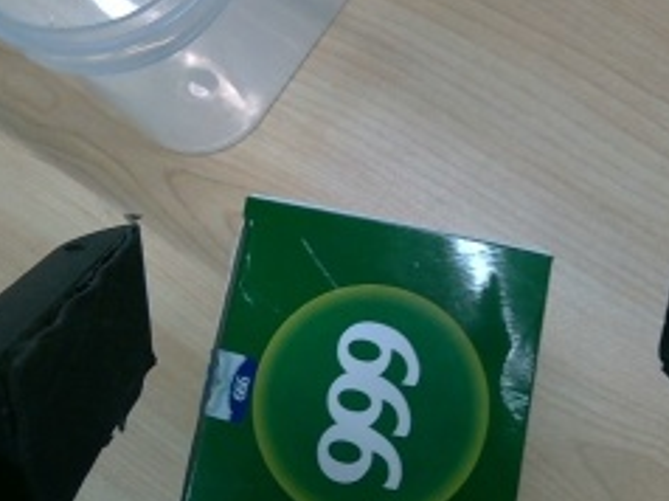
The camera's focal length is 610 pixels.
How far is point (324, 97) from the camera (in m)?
0.23
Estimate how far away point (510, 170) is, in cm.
22.7
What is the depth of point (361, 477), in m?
0.14
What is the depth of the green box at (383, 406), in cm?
13.8
